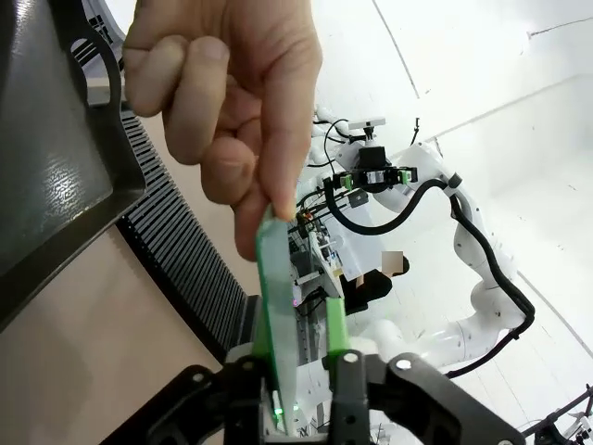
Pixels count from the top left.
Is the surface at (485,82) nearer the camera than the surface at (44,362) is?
No.
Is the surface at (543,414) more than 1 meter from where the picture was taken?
Yes.
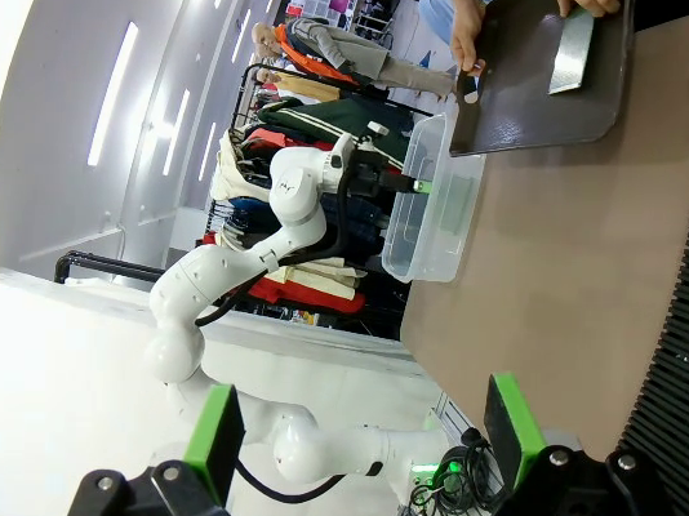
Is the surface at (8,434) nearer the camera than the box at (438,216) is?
No.
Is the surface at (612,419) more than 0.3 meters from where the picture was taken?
Yes.
